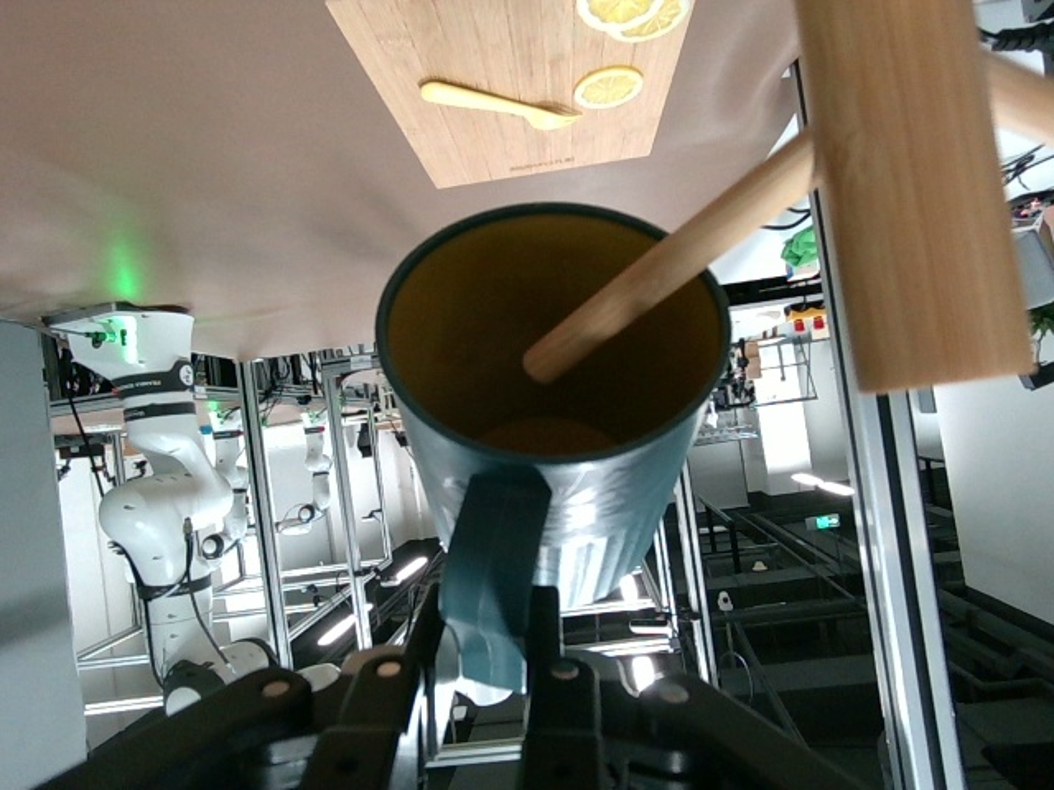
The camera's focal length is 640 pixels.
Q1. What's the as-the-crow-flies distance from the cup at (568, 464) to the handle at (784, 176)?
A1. roughly 2.6 in

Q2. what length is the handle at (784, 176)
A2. roughly 3.0 in

